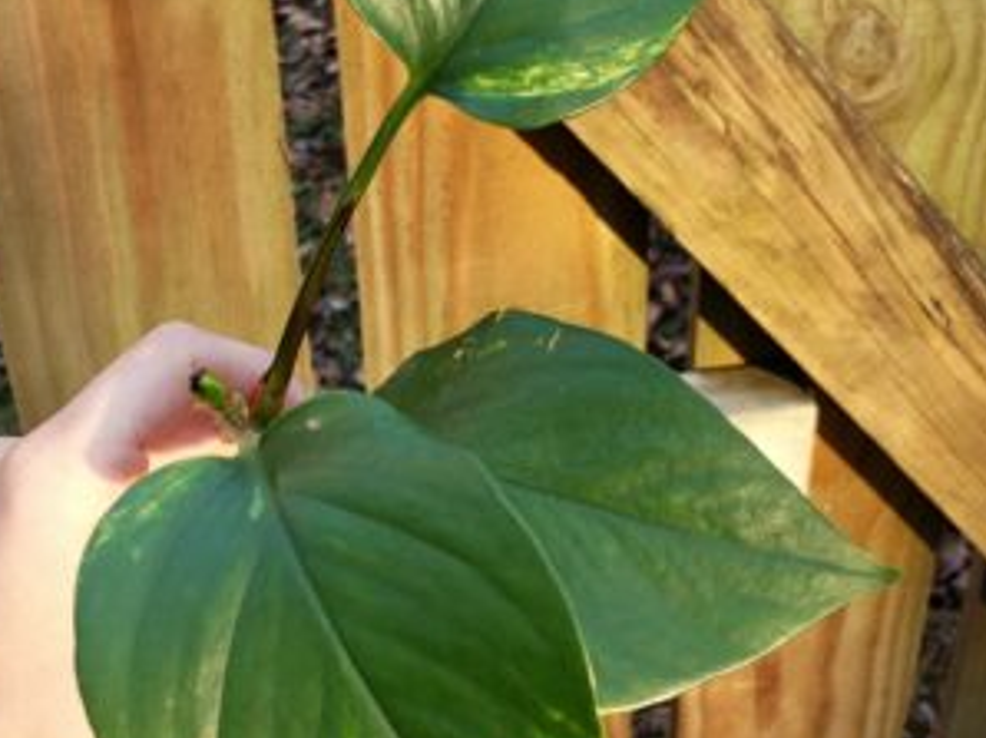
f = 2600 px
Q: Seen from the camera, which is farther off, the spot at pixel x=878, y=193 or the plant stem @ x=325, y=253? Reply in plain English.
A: The spot at pixel x=878, y=193.
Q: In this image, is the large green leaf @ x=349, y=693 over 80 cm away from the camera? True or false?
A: False
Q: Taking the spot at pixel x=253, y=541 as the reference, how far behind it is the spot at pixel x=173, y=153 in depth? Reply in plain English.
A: About 32.3 cm further away.
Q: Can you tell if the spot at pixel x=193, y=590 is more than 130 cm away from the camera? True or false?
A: False
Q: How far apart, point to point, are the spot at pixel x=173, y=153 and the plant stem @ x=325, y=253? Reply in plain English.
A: It's about 28.6 cm.
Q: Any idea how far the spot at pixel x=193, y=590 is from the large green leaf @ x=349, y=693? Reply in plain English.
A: Roughly 3.7 cm.
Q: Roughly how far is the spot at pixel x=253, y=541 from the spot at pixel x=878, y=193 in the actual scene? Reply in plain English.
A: The distance is about 36.3 cm.
